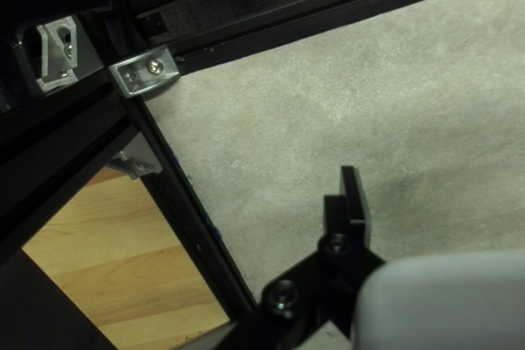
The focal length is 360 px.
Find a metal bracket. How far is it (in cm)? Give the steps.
Location: (146, 71)
Edge pixels: (117, 82), (173, 61)
Apparent size = sqrt((173 - 117)^2 + (82 - 61)^2) = 60 px
Physical size ≈ 3.4 cm
Depth = focal length * physical size / apparent size = 360 * 3.4 / 60 = 20.4 cm
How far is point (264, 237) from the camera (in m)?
0.289
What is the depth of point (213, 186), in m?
0.263
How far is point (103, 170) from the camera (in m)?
0.253
